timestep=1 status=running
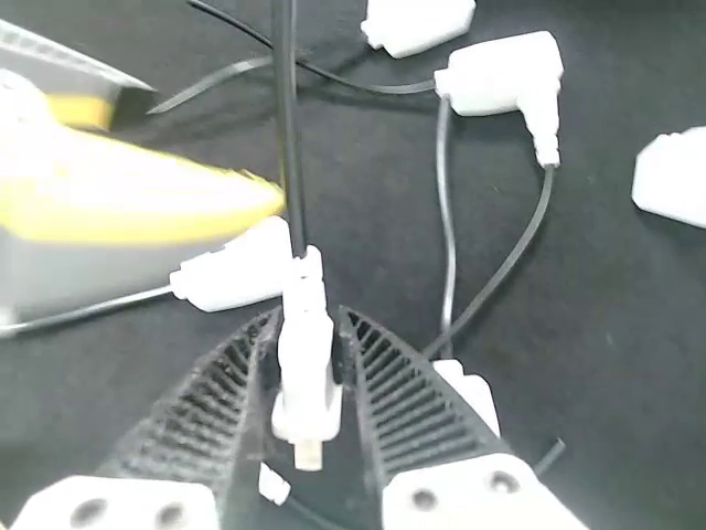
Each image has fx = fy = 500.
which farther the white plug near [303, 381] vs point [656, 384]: Point [656, 384]
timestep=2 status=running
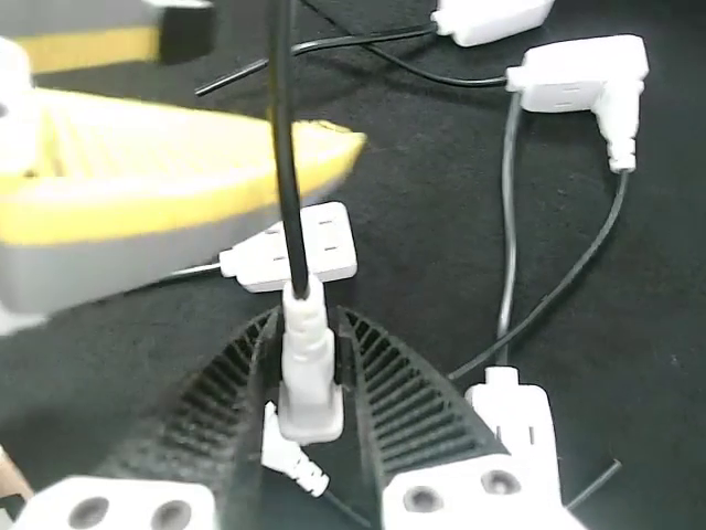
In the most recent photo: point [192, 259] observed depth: 3 inches
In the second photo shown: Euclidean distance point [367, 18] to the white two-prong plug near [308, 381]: 9 inches
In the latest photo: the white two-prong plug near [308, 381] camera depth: 5 inches
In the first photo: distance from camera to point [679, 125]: 10 inches
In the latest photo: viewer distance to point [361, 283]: 9 inches
